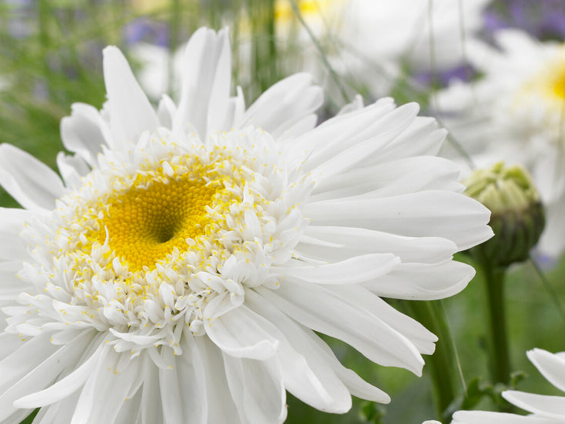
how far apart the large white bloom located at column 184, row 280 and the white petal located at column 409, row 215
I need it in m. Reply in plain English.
Between the large white bloom located at column 184, row 280 and the white petal located at column 409, row 215, the distance is 0.038 m.
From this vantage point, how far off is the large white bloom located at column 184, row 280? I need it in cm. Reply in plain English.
Seen from the camera, the large white bloom located at column 184, row 280 lies at a depth of 21.7 cm.
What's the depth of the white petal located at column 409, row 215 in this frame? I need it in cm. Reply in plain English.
From the lens, the white petal located at column 409, row 215 is about 21.2 cm away.
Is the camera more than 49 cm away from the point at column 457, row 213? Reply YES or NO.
NO.
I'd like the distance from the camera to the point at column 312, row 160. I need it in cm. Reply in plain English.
From where the picture was taken, the point at column 312, row 160 is about 22.7 cm away.
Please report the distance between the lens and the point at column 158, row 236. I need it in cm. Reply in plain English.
The point at column 158, row 236 has a depth from the camera of 24.0 cm.
